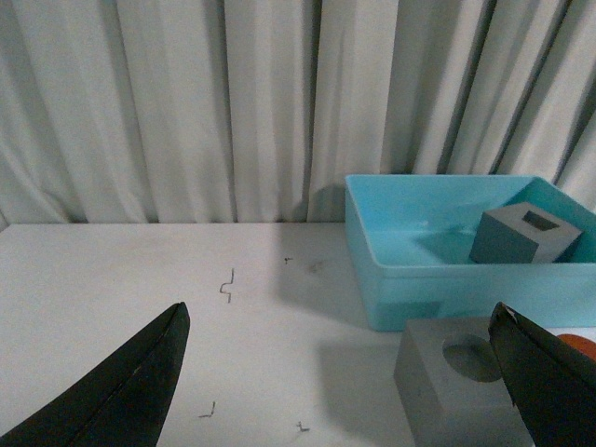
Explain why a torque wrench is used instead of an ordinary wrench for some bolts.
It lets you tighten a bolt to a specific torque so it's neither too loose nor overtightened.
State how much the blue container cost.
Can't tell from the photo.
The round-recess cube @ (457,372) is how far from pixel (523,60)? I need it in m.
0.441 m
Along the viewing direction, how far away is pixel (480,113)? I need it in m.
0.543 m
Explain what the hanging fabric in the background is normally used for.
A curtain is normally used to cover a window or screen off an area.
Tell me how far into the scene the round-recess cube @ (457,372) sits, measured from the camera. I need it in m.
0.293 m
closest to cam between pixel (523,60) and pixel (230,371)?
pixel (230,371)
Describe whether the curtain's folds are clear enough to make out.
Yes, they're clearly visible.
